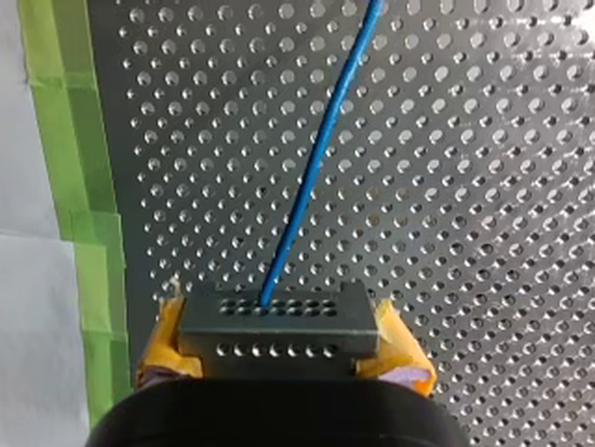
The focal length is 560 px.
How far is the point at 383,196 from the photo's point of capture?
0.400 meters

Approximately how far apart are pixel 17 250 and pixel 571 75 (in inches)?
16.63

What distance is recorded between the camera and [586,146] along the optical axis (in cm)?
37.6

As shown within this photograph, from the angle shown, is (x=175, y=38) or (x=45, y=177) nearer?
(x=175, y=38)

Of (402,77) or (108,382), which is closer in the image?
(402,77)

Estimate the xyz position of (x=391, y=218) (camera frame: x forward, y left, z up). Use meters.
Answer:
(0.406, -0.067, 0.003)

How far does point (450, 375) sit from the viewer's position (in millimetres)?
448

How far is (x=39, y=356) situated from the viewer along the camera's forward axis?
48.6 cm

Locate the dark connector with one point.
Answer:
(277, 315)

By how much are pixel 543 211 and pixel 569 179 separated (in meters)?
0.026

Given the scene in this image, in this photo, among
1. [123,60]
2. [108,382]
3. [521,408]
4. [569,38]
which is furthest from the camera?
[108,382]

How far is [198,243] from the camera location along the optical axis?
427mm

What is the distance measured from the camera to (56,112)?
400 mm

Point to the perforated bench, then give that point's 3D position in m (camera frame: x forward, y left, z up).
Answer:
(523, 187), at (0.390, -0.153, 0.024)

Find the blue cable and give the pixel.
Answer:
[320,159]

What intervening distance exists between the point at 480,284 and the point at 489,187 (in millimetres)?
74

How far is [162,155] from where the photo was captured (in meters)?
0.404

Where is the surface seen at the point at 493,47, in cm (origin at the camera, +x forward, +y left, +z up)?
(36.0, -12.2, 10.9)

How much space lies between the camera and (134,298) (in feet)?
1.476

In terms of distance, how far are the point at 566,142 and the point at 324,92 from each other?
160 millimetres
